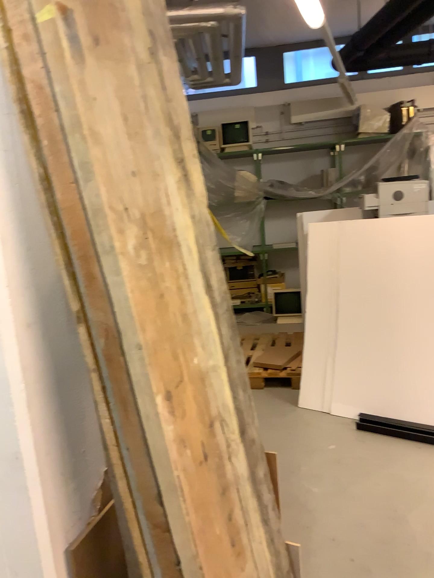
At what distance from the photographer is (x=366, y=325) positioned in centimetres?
338

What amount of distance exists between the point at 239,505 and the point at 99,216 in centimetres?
93

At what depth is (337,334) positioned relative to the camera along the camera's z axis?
3.51m

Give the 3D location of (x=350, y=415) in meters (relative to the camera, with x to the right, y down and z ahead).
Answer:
(0.94, 0.93, 3.36)

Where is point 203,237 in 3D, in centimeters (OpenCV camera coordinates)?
(-4, -13, 135)

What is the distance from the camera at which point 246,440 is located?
4.58ft

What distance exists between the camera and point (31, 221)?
1.17 m

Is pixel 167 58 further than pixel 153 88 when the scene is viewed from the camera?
Yes

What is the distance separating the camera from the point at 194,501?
1061mm

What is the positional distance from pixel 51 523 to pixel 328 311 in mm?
2670

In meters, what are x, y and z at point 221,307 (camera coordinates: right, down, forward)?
(0.02, 0.07, 1.43)

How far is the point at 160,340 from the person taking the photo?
106 centimetres

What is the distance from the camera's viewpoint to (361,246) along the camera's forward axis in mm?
3412

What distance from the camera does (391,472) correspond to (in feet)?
8.69

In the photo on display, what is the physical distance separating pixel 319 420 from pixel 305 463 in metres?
0.59

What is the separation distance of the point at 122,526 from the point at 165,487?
18.8 inches

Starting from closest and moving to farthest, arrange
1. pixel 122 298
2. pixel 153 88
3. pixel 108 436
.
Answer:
pixel 122 298 → pixel 108 436 → pixel 153 88

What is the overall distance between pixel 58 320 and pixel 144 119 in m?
0.56

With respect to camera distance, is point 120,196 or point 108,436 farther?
point 108,436

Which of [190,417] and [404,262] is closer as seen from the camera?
[190,417]

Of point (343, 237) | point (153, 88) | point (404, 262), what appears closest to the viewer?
point (153, 88)

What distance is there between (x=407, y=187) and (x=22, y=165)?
3729mm

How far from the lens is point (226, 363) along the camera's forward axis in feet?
4.41
